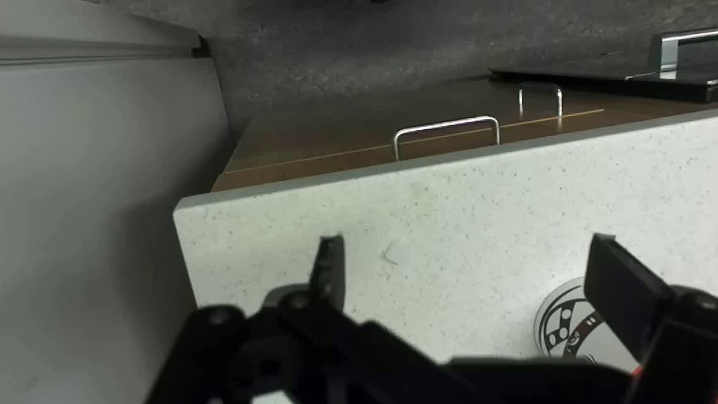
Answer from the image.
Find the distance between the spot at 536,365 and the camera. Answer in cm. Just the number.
9.5
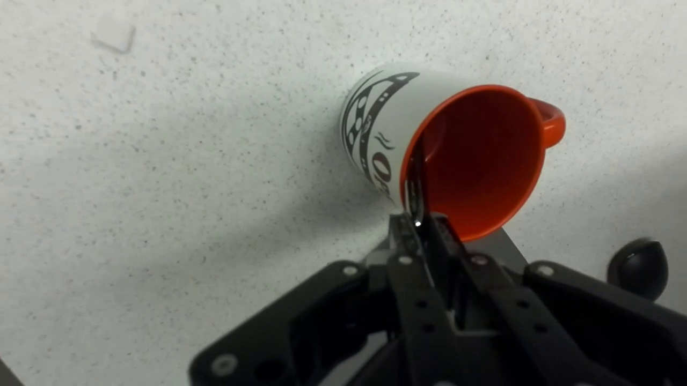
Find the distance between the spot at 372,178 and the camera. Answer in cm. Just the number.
22.4
